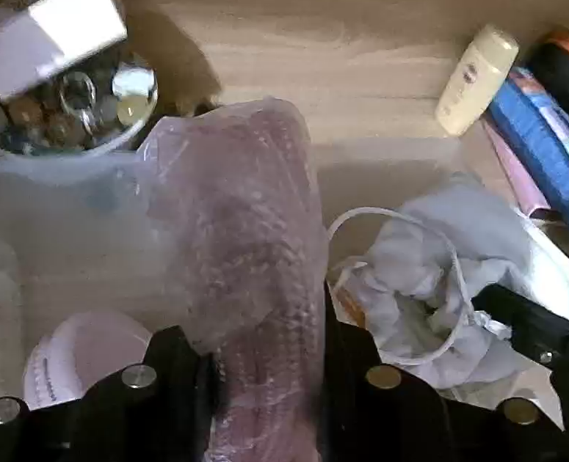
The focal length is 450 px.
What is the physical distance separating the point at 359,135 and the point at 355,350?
269 mm

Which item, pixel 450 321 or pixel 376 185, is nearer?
pixel 450 321

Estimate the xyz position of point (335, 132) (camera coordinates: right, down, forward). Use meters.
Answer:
(0.040, -0.075, 0.340)

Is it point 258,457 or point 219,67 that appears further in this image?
point 219,67

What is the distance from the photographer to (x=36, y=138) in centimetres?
19.0

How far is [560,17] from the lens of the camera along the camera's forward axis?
0.35 metres

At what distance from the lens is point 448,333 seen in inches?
6.24

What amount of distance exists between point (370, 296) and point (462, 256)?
0.125 ft

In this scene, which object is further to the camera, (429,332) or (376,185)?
(376,185)

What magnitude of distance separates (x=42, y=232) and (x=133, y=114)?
76 millimetres

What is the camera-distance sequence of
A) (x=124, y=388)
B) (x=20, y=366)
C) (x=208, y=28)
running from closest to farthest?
(x=124, y=388) < (x=20, y=366) < (x=208, y=28)

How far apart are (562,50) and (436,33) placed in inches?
4.92

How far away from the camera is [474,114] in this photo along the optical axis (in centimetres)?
35.3

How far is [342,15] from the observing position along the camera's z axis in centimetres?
29.6

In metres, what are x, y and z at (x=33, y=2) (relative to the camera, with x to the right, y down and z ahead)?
(-0.121, -0.107, 0.172)

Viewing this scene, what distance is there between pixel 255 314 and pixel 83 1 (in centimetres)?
16.2

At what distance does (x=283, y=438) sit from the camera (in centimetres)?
10.0

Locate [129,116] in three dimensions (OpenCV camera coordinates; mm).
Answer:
(-79, -57, 215)

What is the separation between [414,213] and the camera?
0.17m

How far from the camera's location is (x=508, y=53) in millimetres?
302

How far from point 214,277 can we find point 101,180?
0.364 feet

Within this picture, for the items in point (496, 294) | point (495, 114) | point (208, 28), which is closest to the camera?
point (496, 294)

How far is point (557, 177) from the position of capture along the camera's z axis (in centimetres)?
30.2
